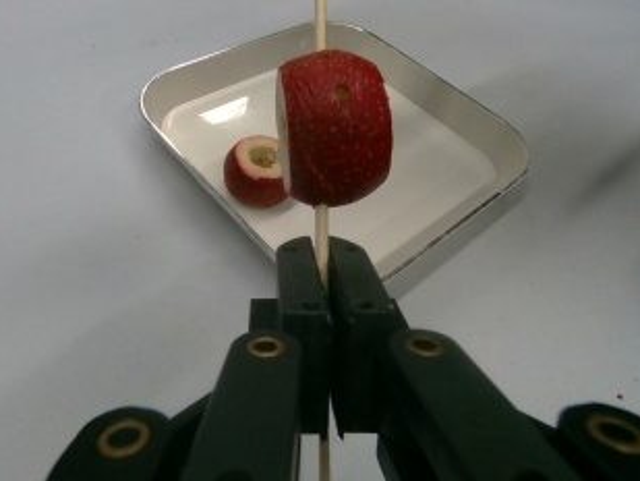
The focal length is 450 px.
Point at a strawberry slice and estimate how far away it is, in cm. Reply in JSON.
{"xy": [332, 98], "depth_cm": 7.5}
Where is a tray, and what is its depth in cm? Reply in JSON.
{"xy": [460, 158], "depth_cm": 23.3}
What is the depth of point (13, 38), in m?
0.258
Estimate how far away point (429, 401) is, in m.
0.054
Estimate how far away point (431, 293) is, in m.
0.184
